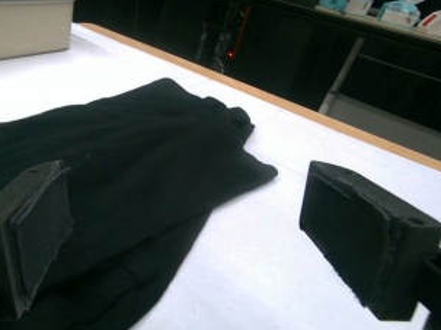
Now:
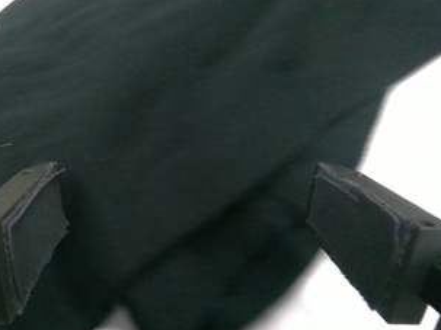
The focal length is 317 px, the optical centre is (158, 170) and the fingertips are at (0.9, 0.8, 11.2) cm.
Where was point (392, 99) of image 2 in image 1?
[212, 216]
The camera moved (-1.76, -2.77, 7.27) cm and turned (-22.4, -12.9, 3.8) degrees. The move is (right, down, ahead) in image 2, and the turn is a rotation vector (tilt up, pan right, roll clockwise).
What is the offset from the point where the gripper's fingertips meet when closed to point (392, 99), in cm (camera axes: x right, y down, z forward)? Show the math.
Match in image 1: (212, 216)
Lens distortion: small
Corrected for the turn = (212, 216) rotated by (22.4, 12.9, -3.8) degrees = (292, 82)
Shift in x = 292 − 392 = -100 px
Pixels from centre = 292 − 158 = 134 px
Depth = (focal length × move right − pixels from centre × move ahead) ÷ shift = (317 × (-1.76) − 134 × 7.27) ÷ (-100) = (-557.92 − 974.18) ÷ (-100) = -1532.1 ÷ (-100) = 15.3 cm
Right of the camera = (x − centre x) × depth ÷ focal length = (392 − 158) × 15.3 ÷ 317 = 11.3 cm
Down from the camera = (y − centre y) × depth ÷ focal length = (99 − 170) × 15.3 ÷ 317 = -3.4 cm
From the fingertips = (right, down, depth) − fingertips = (11.3, -3.4, 15.3) − (0.9, 0.8, 11.2) = (10.4, -4.2, 4.1) cm
Is that point where the fingertips would close? no
